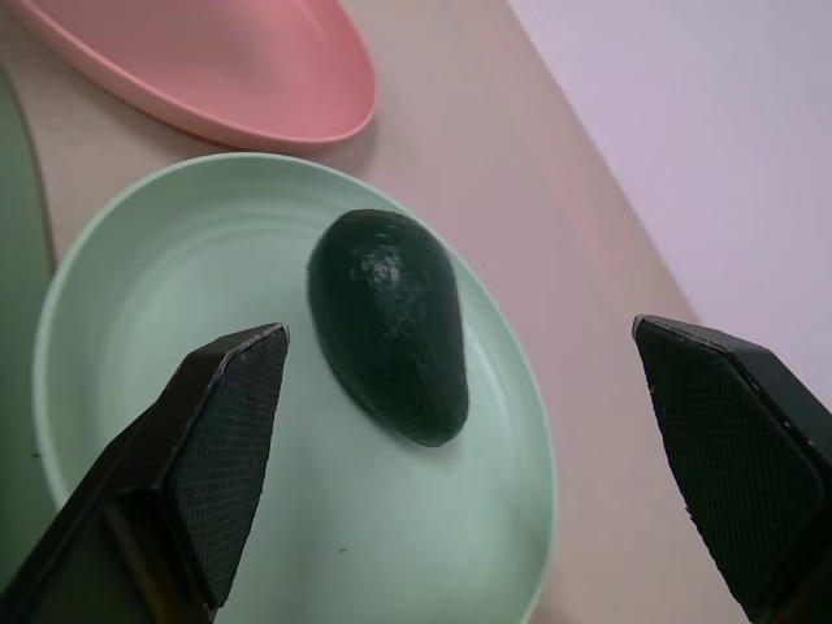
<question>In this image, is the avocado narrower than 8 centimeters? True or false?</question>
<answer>True</answer>
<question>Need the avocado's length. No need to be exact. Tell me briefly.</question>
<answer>8 centimeters, roughly.</answer>
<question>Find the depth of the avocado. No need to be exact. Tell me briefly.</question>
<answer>The avocado sits about 17 centimeters away.</answer>
